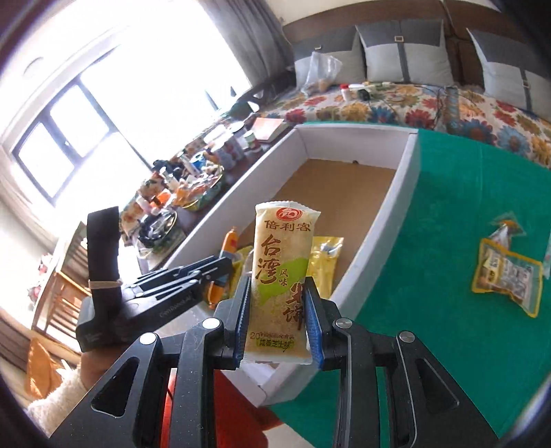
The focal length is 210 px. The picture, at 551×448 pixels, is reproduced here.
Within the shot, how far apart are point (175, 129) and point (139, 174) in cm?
79.2

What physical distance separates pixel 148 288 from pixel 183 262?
8.03 inches

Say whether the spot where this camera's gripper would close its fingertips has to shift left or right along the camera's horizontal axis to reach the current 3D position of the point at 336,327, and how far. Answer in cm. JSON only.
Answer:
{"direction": "right", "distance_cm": 2.5}

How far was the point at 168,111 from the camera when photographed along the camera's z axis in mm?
2176

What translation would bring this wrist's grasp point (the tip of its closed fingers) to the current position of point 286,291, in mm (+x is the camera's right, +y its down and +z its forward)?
(6, -3, -20)

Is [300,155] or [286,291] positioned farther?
[300,155]

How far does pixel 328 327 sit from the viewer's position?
0.08m

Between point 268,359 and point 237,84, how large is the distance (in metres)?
2.00

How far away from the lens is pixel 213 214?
410mm

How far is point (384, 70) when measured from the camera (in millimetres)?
841

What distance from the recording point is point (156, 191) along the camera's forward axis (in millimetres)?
1138

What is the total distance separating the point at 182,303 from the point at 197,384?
0.11 m

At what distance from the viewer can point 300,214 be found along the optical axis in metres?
0.12

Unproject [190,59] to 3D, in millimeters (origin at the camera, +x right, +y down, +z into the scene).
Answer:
(-985, -2018, 1815)

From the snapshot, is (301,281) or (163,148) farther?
(163,148)

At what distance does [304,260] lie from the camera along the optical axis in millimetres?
113

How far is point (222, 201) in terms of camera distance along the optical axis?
418 millimetres

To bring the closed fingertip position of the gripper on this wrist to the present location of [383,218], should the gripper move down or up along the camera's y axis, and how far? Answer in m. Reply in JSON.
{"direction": "up", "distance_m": 0.047}

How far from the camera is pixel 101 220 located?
11.6cm

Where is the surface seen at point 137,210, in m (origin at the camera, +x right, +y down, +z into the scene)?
(-0.738, -0.096, 0.996)

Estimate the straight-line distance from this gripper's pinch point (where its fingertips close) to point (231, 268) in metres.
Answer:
0.11

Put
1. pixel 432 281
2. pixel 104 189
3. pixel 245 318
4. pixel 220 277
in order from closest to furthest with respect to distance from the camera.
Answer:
pixel 245 318, pixel 220 277, pixel 432 281, pixel 104 189

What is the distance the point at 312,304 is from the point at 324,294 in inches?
8.58

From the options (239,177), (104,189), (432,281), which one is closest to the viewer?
(432,281)

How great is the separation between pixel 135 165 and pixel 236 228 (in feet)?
9.08

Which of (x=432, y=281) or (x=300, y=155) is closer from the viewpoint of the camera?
(x=432, y=281)

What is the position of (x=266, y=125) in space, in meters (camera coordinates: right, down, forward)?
(-0.033, -0.501, 0.957)
